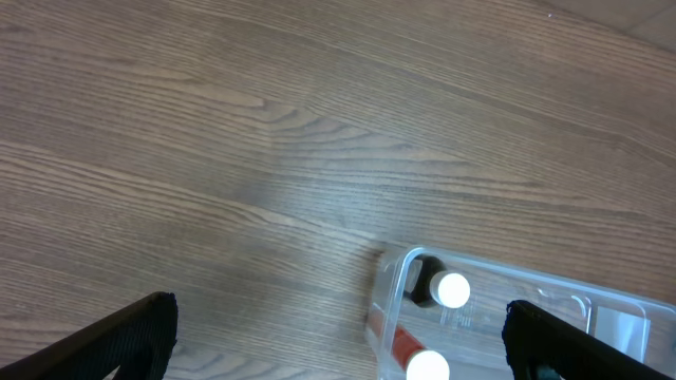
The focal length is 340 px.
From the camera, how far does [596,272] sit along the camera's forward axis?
0.458 metres

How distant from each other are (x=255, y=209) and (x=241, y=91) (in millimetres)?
137

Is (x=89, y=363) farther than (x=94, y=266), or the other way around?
(x=94, y=266)

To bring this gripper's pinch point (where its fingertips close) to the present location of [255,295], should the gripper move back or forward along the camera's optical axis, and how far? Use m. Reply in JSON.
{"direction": "forward", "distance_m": 0.282}

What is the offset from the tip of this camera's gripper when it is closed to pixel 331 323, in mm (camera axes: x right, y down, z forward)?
(-8, 117, 294)

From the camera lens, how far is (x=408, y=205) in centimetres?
41.8

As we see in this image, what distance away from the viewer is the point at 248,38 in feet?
1.315

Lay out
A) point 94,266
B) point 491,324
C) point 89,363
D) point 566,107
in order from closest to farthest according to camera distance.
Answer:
point 89,363 < point 94,266 < point 491,324 < point 566,107

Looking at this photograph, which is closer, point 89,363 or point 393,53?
point 89,363

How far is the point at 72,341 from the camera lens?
2.55 inches

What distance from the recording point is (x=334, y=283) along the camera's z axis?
393 millimetres

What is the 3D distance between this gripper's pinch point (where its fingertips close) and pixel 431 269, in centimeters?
24.9

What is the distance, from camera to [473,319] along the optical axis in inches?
16.44

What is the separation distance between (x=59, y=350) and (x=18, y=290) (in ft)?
1.283

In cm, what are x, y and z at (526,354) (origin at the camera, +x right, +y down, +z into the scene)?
(4.6, 4.1, 8.4)

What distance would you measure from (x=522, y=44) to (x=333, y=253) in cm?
38.3

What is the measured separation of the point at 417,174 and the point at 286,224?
0.557 feet

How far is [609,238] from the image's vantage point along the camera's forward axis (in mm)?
466

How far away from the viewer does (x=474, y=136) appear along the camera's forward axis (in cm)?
44.2

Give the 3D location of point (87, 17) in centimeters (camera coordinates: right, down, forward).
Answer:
(-27.6, -19.0, 37.1)

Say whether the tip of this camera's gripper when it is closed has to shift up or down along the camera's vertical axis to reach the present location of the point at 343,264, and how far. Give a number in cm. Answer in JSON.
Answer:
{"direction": "down", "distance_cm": 5.2}

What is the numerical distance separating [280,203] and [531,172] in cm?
33.1

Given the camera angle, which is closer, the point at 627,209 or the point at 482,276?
the point at 482,276

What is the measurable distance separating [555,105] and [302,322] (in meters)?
0.438

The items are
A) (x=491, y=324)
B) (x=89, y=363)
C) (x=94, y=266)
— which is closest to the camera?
(x=89, y=363)

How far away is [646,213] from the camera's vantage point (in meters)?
0.480

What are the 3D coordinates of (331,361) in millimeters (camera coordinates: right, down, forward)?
(-9, 193, 385)
